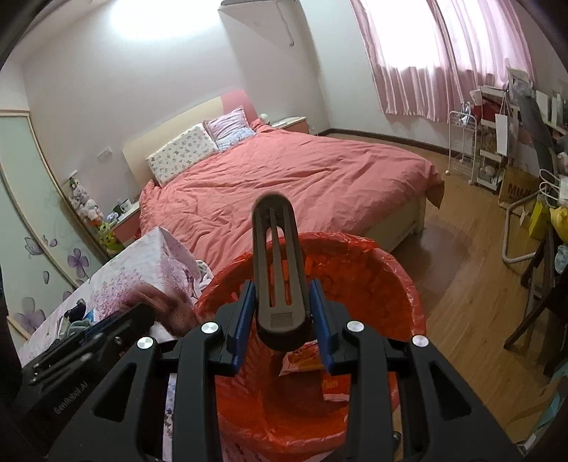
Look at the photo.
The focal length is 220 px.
What depth would a depth sensor at the camera report for the point at (194,125)?
1.91 m
What depth would a depth sensor at the camera report for the point at (441,175)?
1.47 m
What depth would a depth sensor at the camera report for the point at (404,91)?
1.58 m
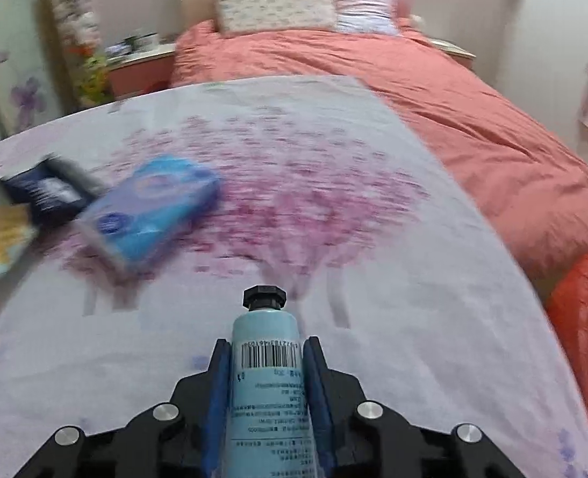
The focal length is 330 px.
What depth would a depth sensor at the camera report for the point at (63,330)?
0.13 m
What depth would a depth sensor at the camera report for the point at (520,361)?
0.12 m
What depth would a depth sensor at the camera report for the point at (42,75)?
1.36 m
